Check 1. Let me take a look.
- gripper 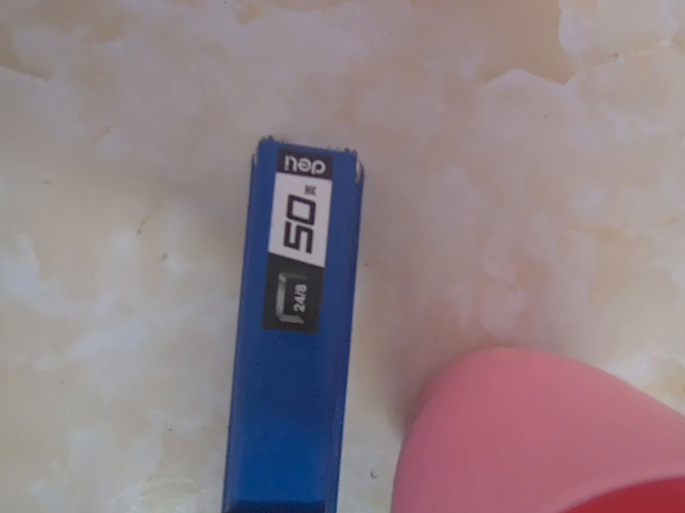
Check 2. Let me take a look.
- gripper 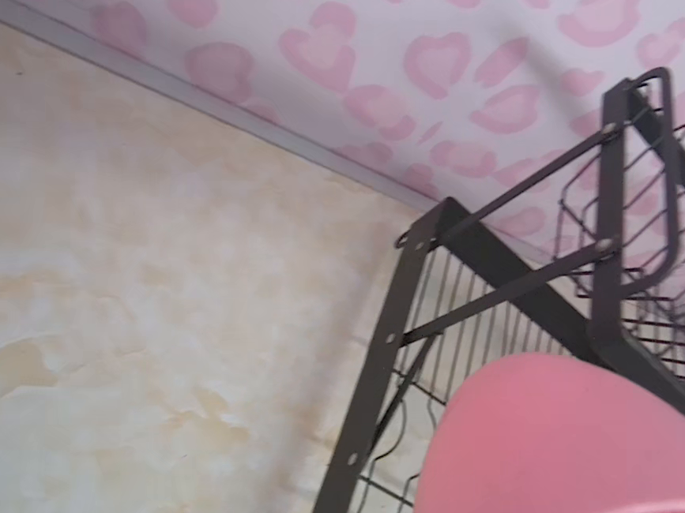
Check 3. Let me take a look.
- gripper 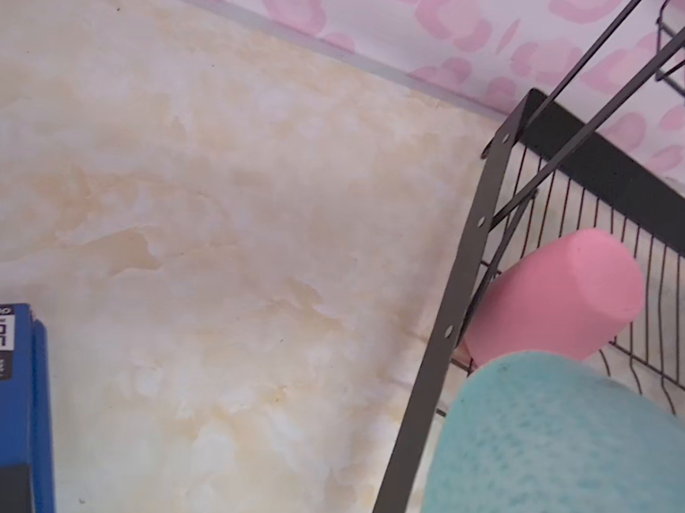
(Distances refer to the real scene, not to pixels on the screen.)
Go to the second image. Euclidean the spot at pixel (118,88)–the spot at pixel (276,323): 8.0 inches
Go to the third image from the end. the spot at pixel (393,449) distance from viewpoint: 6.6 inches
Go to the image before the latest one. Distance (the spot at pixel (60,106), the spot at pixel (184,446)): 9.4 inches
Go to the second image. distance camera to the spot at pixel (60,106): 16.1 inches
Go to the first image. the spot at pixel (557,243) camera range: 6.6 inches
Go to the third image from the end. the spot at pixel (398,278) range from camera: 6.5 inches
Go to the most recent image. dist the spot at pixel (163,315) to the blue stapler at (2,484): 4.9 inches
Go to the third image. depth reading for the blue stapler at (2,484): 9.0 inches
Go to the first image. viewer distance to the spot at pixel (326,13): 6.4 inches
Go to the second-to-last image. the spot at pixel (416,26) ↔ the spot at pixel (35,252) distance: 12.3 inches
